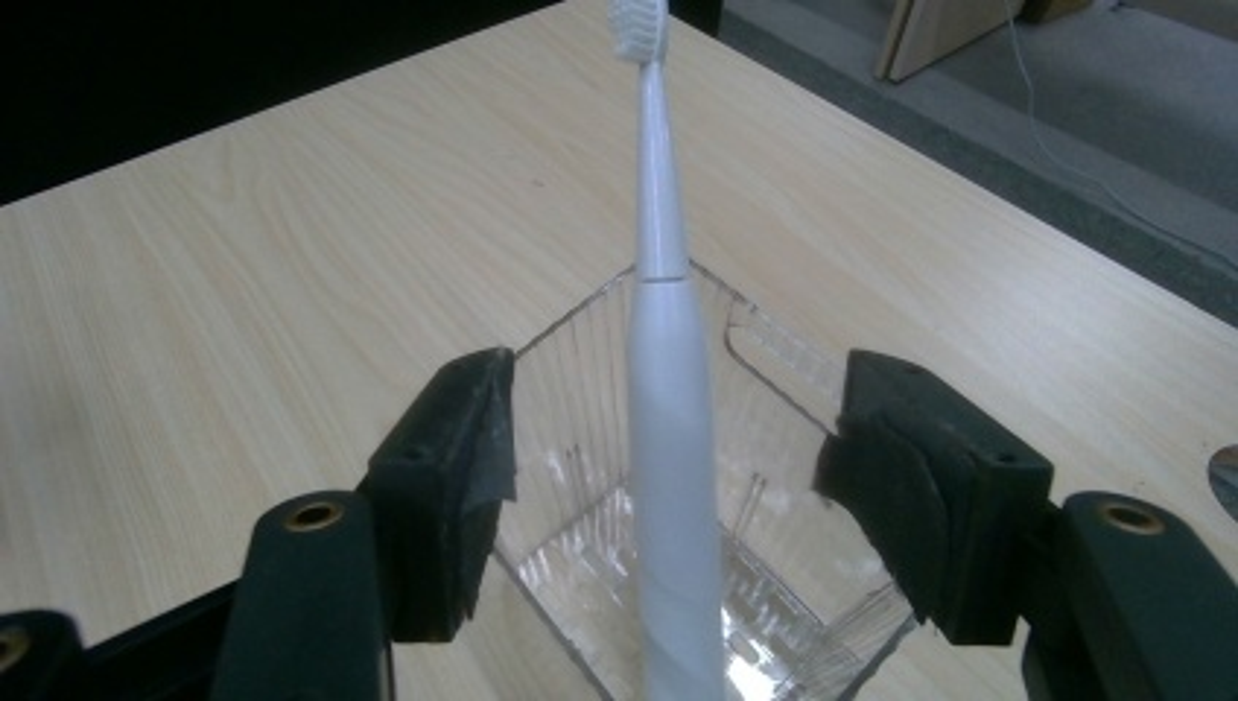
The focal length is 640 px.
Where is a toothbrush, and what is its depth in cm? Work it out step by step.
Position in the image: (667, 360)
Edge pixels: (630, 352), (705, 348)
Apparent span = √((705 - 630)² + (352 - 348)²) = 75 px
Real span ≈ 2.1 cm
Distance from the camera = focal length · real span / apparent span = 640 · 2.1 / 75 = 17.9 cm
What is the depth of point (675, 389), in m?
0.17
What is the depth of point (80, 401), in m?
0.29
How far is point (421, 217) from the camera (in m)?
0.37
